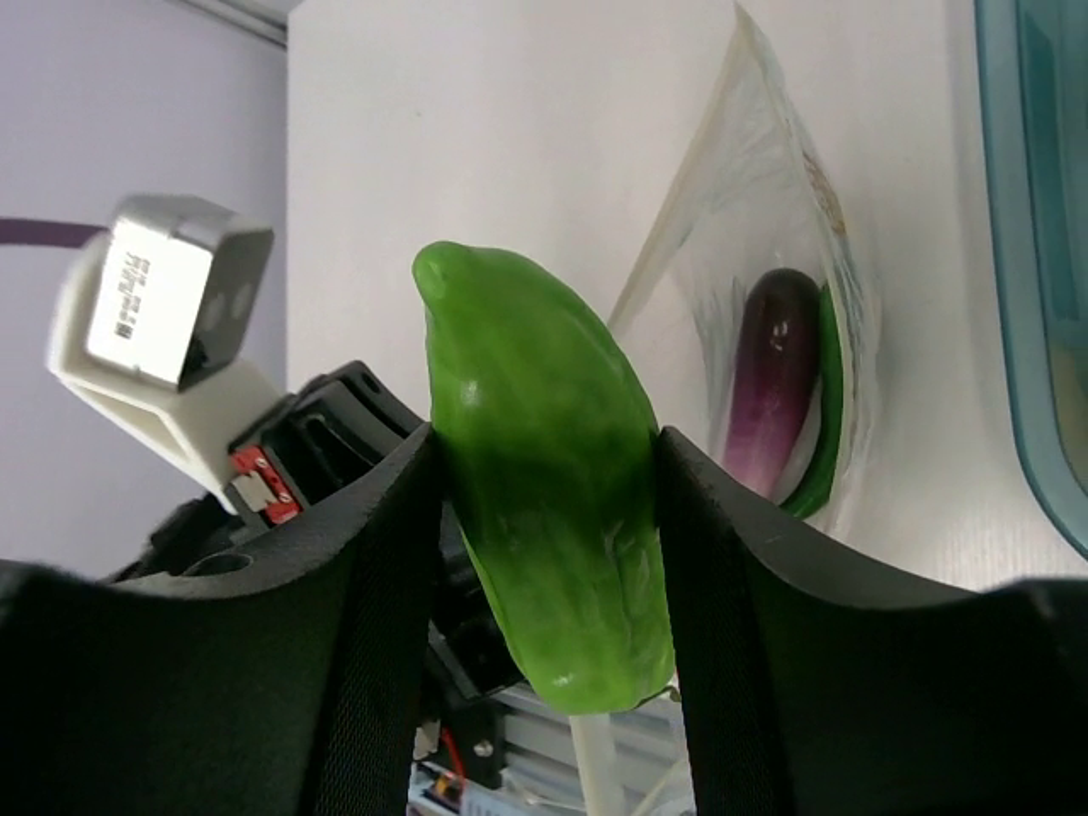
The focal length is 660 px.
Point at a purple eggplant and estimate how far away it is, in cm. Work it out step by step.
Location: (776, 374)
Endpoints: (735, 377), (813, 387)
Size in pixels = sqrt((813 - 735)^2 + (387 - 377)^2) = 79 px
Physical size ≈ 4.5 cm
Distance = focal length * physical size / size in pixels = 660 * 4.5 / 79 = 37.6 cm
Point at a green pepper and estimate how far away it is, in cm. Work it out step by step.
Location: (541, 415)
Endpoints: (453, 497), (654, 443)
Size in pixels = sqrt((654 - 453)^2 + (497 - 443)^2) = 208 px
Physical size ≈ 4.4 cm
Distance = focal length * physical size / size in pixels = 660 * 4.4 / 208 = 14.0 cm
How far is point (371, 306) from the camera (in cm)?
70.5
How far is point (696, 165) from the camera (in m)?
0.463
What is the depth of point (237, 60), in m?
0.825
